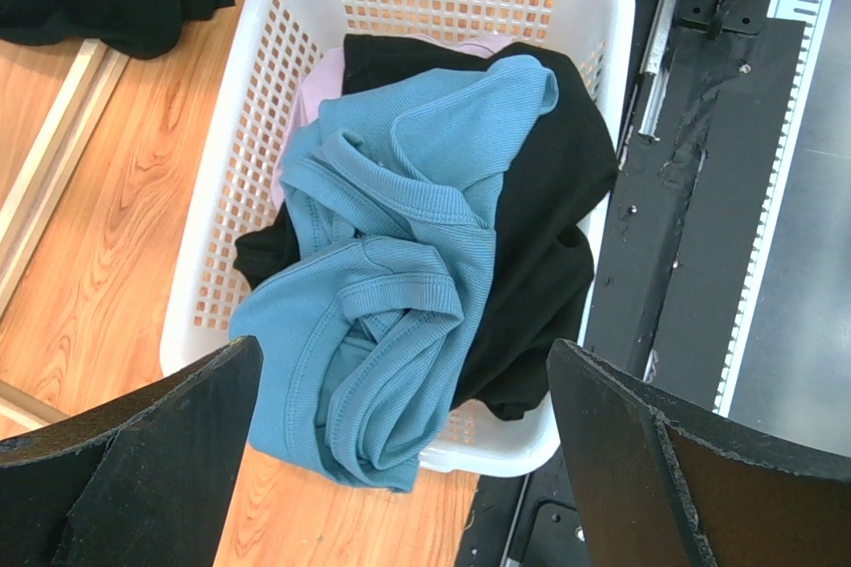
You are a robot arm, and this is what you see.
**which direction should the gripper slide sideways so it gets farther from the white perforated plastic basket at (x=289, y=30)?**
Right

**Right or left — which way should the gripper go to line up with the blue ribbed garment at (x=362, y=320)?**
Left

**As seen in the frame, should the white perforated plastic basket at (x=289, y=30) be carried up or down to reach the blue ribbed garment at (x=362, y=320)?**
Down

